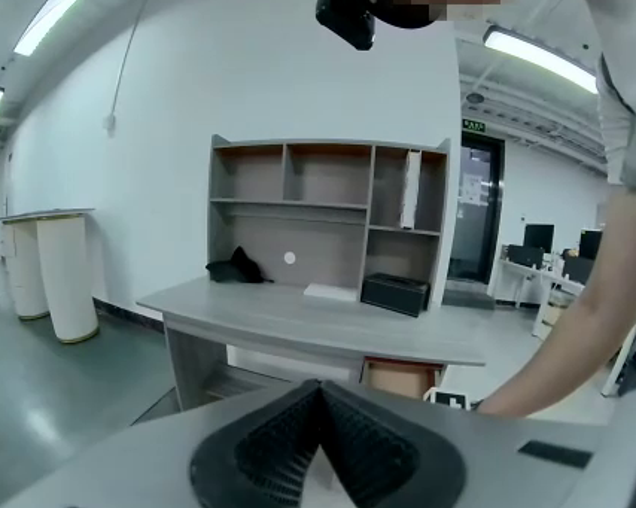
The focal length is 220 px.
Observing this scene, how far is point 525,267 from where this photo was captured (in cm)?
258.5

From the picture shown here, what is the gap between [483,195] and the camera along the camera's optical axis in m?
3.31

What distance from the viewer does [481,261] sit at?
3.48m

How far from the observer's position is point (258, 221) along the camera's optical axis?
95.6cm

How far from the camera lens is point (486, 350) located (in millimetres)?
1986

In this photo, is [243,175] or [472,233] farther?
[472,233]

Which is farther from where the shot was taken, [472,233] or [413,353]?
[472,233]

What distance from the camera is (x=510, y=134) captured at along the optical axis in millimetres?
2829

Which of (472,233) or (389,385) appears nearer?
(389,385)

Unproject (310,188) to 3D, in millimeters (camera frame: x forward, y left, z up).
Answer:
(909, 30, 271)

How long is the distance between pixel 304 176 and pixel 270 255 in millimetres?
367

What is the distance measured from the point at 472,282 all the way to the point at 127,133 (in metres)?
4.82

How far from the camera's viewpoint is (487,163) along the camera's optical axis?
125.89 inches

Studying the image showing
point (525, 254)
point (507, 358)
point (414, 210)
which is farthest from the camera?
point (525, 254)

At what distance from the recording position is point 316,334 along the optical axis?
534 millimetres

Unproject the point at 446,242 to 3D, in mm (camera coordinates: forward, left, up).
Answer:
(845, -522, 53)

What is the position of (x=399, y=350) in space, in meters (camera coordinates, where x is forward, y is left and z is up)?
(0.477, -0.192, -0.224)

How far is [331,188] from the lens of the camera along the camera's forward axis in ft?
2.93

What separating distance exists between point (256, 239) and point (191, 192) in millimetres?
441

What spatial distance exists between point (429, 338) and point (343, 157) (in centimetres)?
72.3

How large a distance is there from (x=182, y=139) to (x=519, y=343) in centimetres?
373.8

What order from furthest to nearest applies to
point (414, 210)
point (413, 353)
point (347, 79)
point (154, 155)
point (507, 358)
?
point (507, 358), point (154, 155), point (347, 79), point (414, 210), point (413, 353)

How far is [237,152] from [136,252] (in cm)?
90.4
